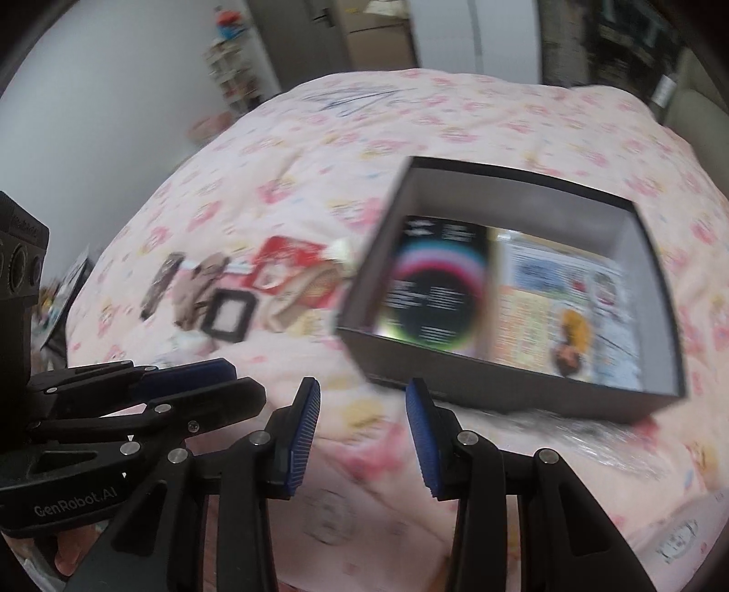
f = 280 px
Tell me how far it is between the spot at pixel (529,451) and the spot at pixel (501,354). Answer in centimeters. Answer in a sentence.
In the real scene, the spot at pixel (529,451) and the spot at pixel (501,354) are separated by 9 centimeters, point to point.
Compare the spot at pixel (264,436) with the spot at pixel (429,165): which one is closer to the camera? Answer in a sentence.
Comparing the spot at pixel (264,436) with the spot at pixel (429,165), the nearer to the camera is the spot at pixel (264,436).
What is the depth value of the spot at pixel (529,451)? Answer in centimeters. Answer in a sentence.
From the viewpoint of this photo, the spot at pixel (529,451) is 18 centimeters away.
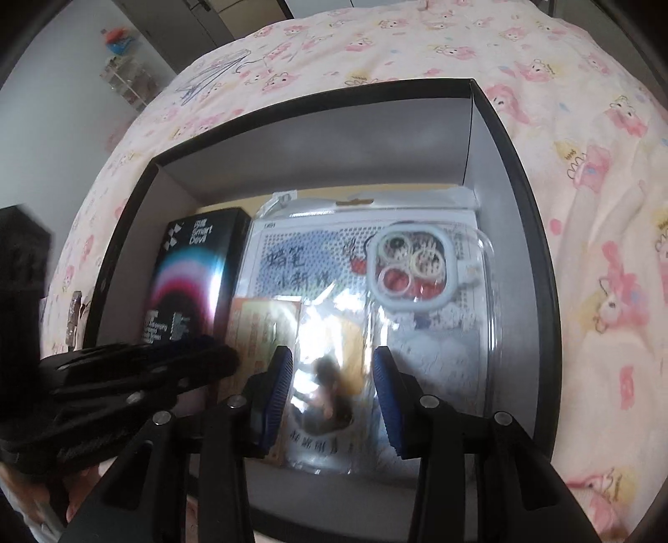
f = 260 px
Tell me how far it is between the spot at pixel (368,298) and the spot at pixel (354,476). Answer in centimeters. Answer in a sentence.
In the real scene, the spot at pixel (368,298) and the spot at pixel (354,476) are separated by 10 centimeters, point to point.
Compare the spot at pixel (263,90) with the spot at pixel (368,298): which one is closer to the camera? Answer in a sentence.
Comparing the spot at pixel (263,90) with the spot at pixel (368,298), the nearer to the camera is the spot at pixel (368,298).
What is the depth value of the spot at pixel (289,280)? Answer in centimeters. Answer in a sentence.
From the viewpoint of this photo, the spot at pixel (289,280) is 16 centimeters away.
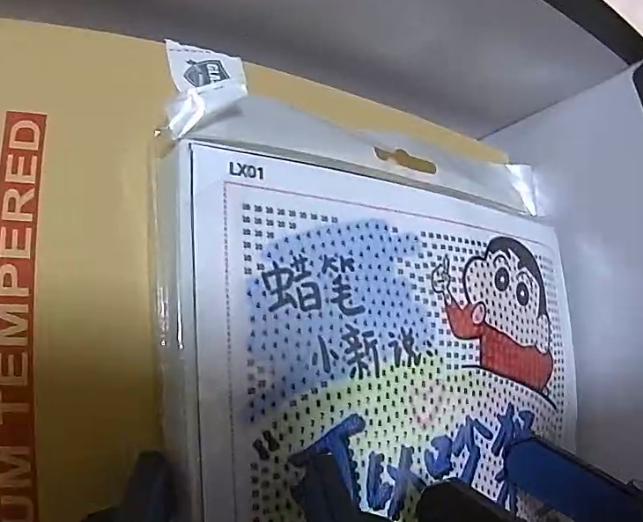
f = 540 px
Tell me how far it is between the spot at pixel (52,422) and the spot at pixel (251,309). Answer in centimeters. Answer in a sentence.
In the real scene, the spot at pixel (52,422) and the spot at pixel (251,309) are separated by 5 centimeters, point to point.
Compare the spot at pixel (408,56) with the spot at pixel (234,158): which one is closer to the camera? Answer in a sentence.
Comparing the spot at pixel (408,56) with the spot at pixel (234,158), the nearer to the camera is the spot at pixel (234,158).
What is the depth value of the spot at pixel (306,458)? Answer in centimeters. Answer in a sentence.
From the viewpoint of this photo, the spot at pixel (306,458) is 12 centimeters away.
